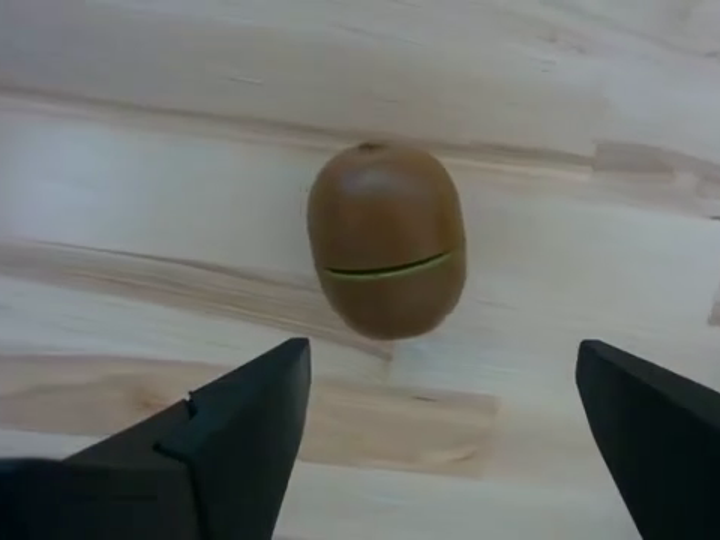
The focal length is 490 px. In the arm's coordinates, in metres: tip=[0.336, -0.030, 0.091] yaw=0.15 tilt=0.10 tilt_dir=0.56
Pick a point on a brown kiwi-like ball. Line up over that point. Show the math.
Brown kiwi-like ball: pixel (386, 222)
Spot straight below the gripper: (402, 239)
Error right in the picture ≈ -0.009 m
Error up in the picture ≈ 0.018 m
Picture right, in the arm's axes = (cos(yaw), sin(yaw)) = (cos(0.15), sin(0.15)) = (0.989, 0.149)
Picture up, in the arm's axes = (-sin(yaw), cos(yaw)) = (-0.149, 0.989)
Move = error right * picture right + error up * picture up = -0.009 * (0.989, 0.149) + 0.018 * (-0.149, 0.989) = (-0.012, 0.016) m
New position = tip + move = (0.336, -0.030) + (-0.012, 0.016) = (0.324, -0.014) m
Length of the move = sqrt((-0.012)^2 + 0.016^2) = 0.02000 m
Lined up before moving (within 0.02 m)? 0.02000 >= 0.02, so no
